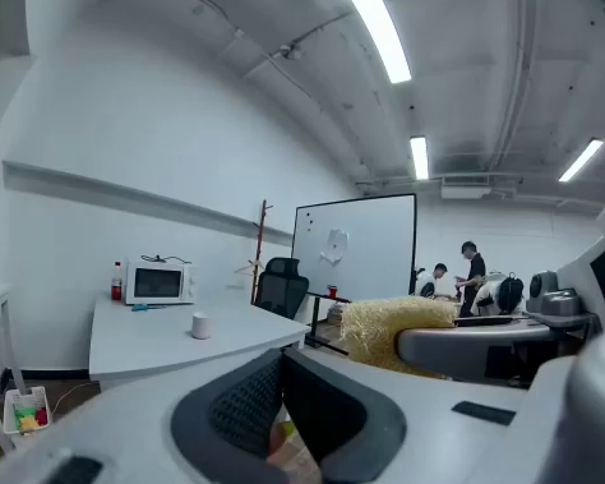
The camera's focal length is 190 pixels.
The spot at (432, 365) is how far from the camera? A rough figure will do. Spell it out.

Ten centimetres.

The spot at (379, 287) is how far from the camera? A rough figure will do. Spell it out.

One hundred thirty-nine centimetres.

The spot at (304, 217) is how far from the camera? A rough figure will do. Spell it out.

One hundred ninety-eight centimetres.

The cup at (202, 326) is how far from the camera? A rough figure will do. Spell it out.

Sixty-three centimetres.

